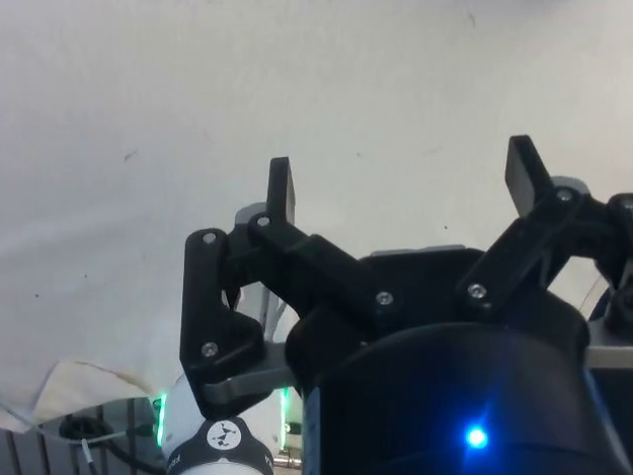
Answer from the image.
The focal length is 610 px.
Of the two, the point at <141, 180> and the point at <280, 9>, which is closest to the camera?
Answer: The point at <280, 9>
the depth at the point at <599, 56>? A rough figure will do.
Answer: 592 millimeters
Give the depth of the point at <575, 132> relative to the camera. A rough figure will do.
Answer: 639 millimeters
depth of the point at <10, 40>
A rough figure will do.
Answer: 542 millimeters
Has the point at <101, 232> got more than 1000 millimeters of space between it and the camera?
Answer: Nope
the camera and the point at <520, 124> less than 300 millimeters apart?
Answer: Nope
